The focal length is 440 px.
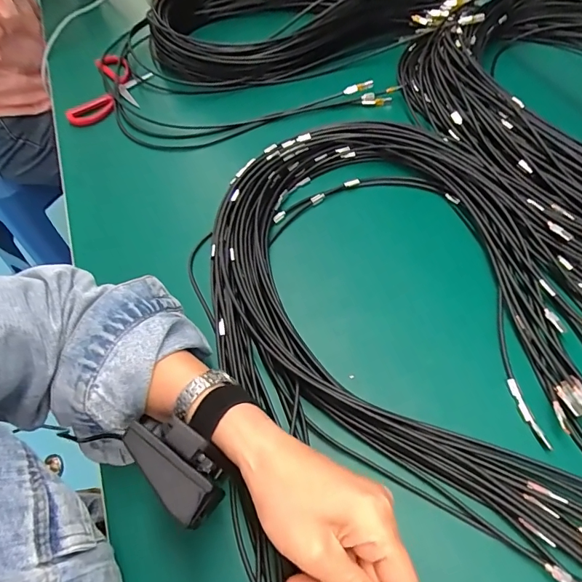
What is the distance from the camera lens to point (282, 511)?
0.770 ft

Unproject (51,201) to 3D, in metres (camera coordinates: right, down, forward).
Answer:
(-0.563, -0.209, 1.025)

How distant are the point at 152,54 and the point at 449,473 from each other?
0.693 metres

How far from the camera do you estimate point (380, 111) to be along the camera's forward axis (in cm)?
58.5

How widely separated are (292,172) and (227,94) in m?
0.218

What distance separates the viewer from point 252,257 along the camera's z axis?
428mm

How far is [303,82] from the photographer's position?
0.637 m

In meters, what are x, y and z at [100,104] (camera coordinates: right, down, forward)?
(-0.275, -0.269, 0.630)

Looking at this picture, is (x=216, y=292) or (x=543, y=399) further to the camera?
(x=216, y=292)

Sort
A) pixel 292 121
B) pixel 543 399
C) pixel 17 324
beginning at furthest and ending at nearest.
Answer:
pixel 292 121 → pixel 543 399 → pixel 17 324

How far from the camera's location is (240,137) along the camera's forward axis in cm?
57.6

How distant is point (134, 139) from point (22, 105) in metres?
0.439

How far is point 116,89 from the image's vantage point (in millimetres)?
663

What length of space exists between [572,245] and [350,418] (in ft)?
0.876

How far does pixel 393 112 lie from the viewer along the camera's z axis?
0.587 meters

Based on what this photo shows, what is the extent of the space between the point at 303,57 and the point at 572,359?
52.3 cm

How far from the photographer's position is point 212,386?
292mm

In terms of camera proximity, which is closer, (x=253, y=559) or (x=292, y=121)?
(x=253, y=559)

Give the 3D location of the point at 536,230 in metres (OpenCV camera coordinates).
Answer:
(0.237, -0.058, 0.421)

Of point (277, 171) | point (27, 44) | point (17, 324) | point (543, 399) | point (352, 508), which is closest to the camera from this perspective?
point (352, 508)

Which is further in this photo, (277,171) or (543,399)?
(277,171)

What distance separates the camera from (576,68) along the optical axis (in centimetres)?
59.5

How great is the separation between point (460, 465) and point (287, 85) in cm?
55.2
